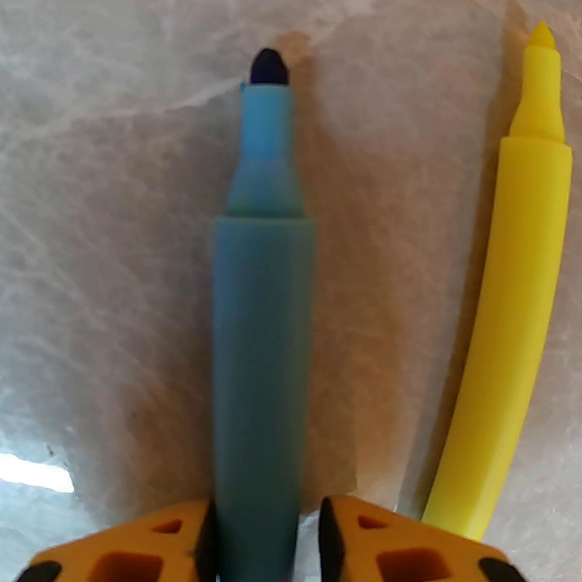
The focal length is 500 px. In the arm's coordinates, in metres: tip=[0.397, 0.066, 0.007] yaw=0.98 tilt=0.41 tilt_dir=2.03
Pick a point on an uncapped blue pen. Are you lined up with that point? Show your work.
Uncapped blue pen: pixel (263, 307)
Going straight down, the gripper lands at: (266, 501)
Offset right in the image ~ -0.004 m
Offset up in the image ~ 0.043 m
Image right, in the arm's axes = (cos(yaw), sin(yaw)) = (cos(0.98), sin(0.98)) = (0.557, 0.830)
Image up, in the arm's axes = (-sin(yaw), cos(yaw)) = (-0.830, 0.557)
Move = offset right * image right + offset up * image up = -0.004 * (0.557, 0.830) + 0.043 * (-0.830, 0.557) = (-0.038, 0.021) m
Goal = tip + move = (0.397, 0.066) + (-0.038, 0.021) = (0.359, 0.087) m
Distance to move = sqrt((-0.038)**2 + 0.021**2) = 0.043 m
Lined up (within 0.02 m)? 0.043 >= 0.02, so no
